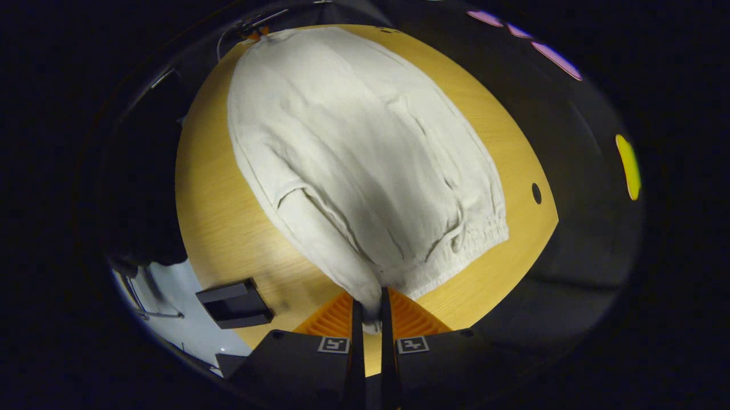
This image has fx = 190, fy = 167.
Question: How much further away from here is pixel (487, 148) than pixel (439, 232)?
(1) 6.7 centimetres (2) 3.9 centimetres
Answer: 1

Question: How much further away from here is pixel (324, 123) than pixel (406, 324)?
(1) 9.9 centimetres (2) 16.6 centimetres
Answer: 1

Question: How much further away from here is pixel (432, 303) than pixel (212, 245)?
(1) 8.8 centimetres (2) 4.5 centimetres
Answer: 2

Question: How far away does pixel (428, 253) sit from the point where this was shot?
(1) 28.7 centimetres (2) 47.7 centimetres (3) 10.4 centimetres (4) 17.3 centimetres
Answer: 4

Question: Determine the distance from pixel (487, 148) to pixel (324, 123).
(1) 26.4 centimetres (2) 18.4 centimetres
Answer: 1

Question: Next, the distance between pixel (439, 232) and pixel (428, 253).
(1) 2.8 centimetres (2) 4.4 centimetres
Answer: 1

